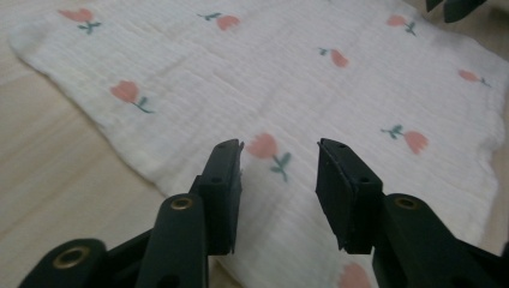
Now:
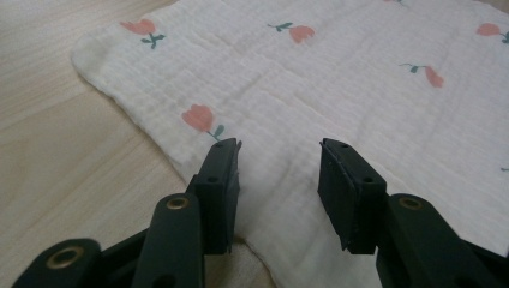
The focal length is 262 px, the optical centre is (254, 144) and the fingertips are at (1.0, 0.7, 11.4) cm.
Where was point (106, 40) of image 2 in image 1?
[43, 26]
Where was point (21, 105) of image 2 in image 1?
out of view
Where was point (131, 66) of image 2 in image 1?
[66, 48]
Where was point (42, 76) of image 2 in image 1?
out of view
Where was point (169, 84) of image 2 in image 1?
[101, 64]
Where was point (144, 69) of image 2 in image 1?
[79, 51]
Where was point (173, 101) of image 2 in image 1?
[103, 77]
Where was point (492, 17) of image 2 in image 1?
[401, 10]
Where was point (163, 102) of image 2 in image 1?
[94, 78]
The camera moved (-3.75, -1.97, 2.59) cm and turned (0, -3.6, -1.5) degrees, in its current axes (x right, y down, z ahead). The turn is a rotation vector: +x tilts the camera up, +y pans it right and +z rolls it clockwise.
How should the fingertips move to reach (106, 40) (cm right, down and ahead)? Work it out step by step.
Match in image 1: (43, 26)
Lens distortion: small
Corrected for the turn = (43, 26) rotated by (0, 3.6, 1.5) degrees = (72, 26)
Shift in x = 72 - 106 = -34 px
Pixels from centre = 72 - 254 = -182 px
Depth = (focal length * move right - pixels from centre * move ahead) / shift = (262 * (-3.75) - (-182) * 2.59) / (-34) = (-982.5 - (-471.38)) / (-34) = -511.12 / (-34) = 15.0 cm
Right of the camera = (x - centre x) * depth / focal length = (106 - 254) * 15.0 / 262 = -8.5 cm
Down from the camera = (y - centre y) * depth / focal length = (40 - 144) * 15.0 / 262 = -6.0 cm
Offset = (right, down, depth) - fingertips = (-8.5, -6.0, 15.0) - (1.0, 0.7, 11.4) = (-9.5, -6.7, 3.6) cm
Between the fingers? no
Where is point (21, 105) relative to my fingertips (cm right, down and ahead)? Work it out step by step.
Match in image 1: out of view, so can't triangulate
Depth by eye: about 12.1 cm
Right of the camera = (x - centre x) * depth / focal length = (21 - 254) * 12.1 / 262 = -10.8 cm
Down from the camera = (y - centre y) * depth / focal length = (105 - 144) * 12.1 / 262 = -1.8 cm
Offset = (right, down, depth) - fingertips = (-10.8, -1.8, 12.1) - (1.0, 0.7, 11.4) = (-11.8, -2.5, 0.7) cm
Between the fingers? no
